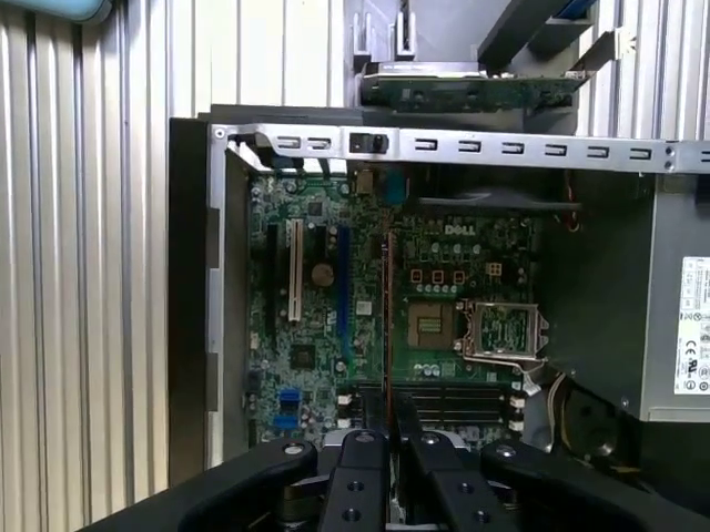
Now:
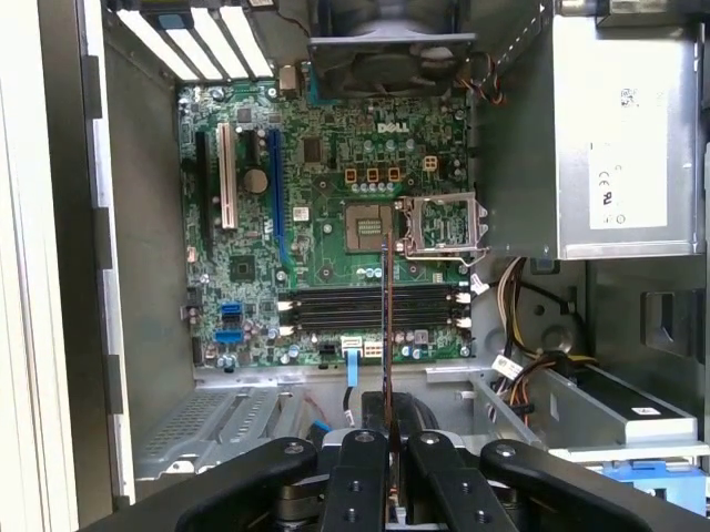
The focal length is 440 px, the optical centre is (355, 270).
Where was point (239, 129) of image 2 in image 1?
[311, 224]
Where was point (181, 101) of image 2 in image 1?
[254, 190]
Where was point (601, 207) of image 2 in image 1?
[686, 374]
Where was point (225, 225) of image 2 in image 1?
[291, 318]
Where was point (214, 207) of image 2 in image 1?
[280, 298]
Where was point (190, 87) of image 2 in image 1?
[263, 177]
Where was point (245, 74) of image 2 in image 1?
[320, 170]
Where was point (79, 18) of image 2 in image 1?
[206, 174]
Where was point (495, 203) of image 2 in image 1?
[557, 317]
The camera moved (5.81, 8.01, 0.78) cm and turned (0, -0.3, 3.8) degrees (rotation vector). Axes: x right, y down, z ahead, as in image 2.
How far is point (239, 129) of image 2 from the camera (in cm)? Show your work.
Same point in image 1: (311, 224)
Lens distortion: small
Corrected for the turn = (311, 224) rotated by (0, 0.3, -3.8) degrees = (310, 227)
Disparity in y = 227 - 129 = 98 px
Pixels from centre = 227 - 270 = -43 px
Depth = (focal length × move down - pixels from centre × move ahead) / disparity = (440 × 8.01 - (-43) × 0.78) / 98 = (3524.4 - (-33.54)) / 98 = 3557.94 / 98 = 36.3 cm
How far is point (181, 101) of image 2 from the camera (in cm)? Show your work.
Same point in image 1: (254, 190)
Lens distortion: small
Corrected for the turn = (254, 190) rotated by (0, 0.3, -3.8) degrees = (251, 197)
Disparity in y = 197 - 101 = 96 px
Pixels from centre = 197 - 270 = -73 px
Depth = (focal length × move down - pixels from centre × move ahead) / disparity = (440 × 8.01 - (-73) × 0.78) / 96 = (3524.4 - (-56.94)) / 96 = 3581.34 / 96 = 37.3 cm
